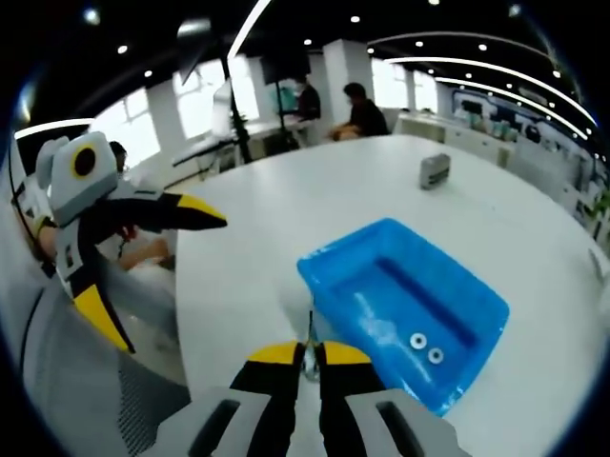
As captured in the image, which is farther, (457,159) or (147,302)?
(457,159)

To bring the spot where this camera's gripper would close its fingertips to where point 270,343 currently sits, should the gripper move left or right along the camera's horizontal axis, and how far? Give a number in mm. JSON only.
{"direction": "left", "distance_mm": 39}

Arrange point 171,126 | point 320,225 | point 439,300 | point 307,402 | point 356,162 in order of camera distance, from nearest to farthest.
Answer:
point 307,402
point 439,300
point 320,225
point 356,162
point 171,126

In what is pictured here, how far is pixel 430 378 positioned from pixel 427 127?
3.184 metres

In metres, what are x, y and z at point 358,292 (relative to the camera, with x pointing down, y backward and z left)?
(0.052, -0.203, -0.054)

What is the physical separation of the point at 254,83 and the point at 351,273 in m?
4.278

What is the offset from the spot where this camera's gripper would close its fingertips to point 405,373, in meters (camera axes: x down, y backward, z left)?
(0.046, -0.003, -0.077)

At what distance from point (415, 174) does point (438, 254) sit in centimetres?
37.3

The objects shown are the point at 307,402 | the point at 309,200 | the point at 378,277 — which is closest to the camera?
the point at 307,402

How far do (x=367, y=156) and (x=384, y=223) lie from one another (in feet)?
1.545

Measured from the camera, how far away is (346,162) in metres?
0.549

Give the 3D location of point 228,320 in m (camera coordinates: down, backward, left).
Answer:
(0.083, -0.195, 0.085)

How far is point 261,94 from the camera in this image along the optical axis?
3.113 m

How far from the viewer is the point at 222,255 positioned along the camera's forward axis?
0.923ft

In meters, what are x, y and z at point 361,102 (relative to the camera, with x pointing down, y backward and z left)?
(-1.332, -1.525, -0.510)

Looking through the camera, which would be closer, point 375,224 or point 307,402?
point 307,402

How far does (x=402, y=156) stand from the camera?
0.578m

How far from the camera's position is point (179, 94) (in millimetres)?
2409

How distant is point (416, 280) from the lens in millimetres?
196

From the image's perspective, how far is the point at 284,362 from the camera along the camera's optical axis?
76 mm

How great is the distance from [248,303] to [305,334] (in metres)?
0.075

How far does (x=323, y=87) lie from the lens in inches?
131.80

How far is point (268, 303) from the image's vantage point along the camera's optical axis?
210mm

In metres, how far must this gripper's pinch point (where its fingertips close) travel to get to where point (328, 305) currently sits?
0.028

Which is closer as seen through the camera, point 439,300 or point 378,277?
point 439,300

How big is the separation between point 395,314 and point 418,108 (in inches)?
239.89

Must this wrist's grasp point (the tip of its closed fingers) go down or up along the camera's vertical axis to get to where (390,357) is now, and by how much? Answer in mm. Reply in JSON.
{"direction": "down", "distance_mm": 36}
